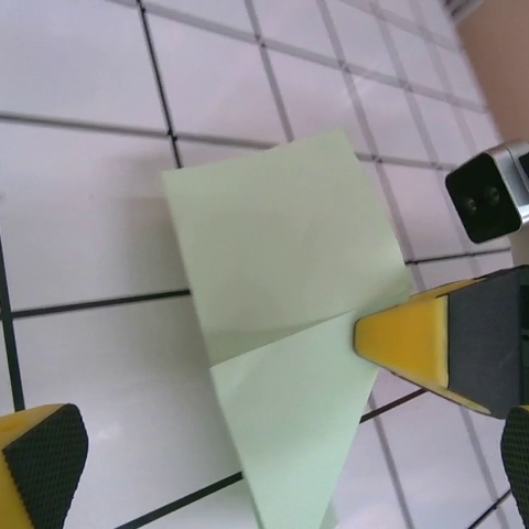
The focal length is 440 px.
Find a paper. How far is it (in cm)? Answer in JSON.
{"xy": [291, 250], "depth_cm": 19.2}
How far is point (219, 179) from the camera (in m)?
0.198
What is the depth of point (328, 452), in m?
0.171
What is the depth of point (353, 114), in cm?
39.9
